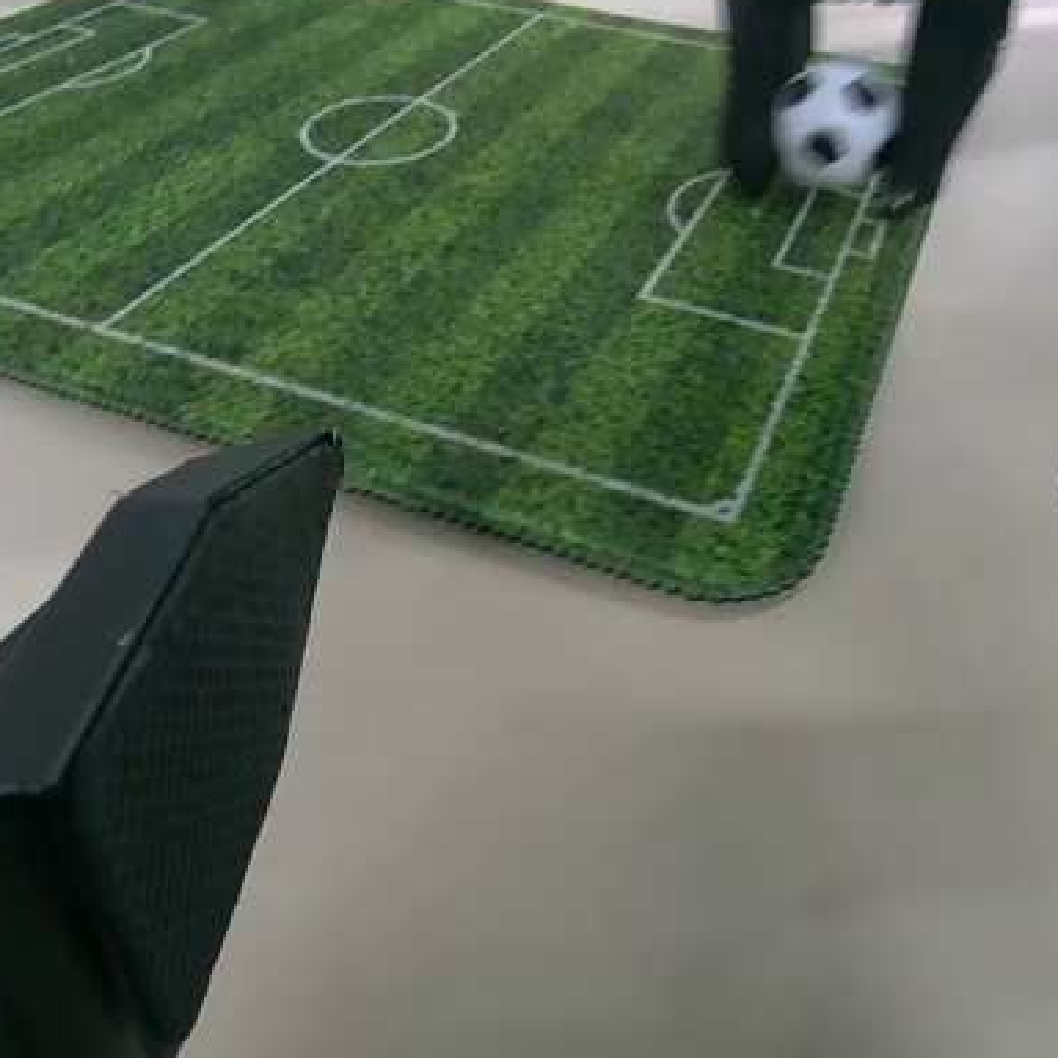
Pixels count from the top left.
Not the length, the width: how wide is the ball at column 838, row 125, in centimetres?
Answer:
Around 2.4 centimetres.
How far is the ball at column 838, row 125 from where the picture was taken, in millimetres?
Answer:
Around 210 millimetres.
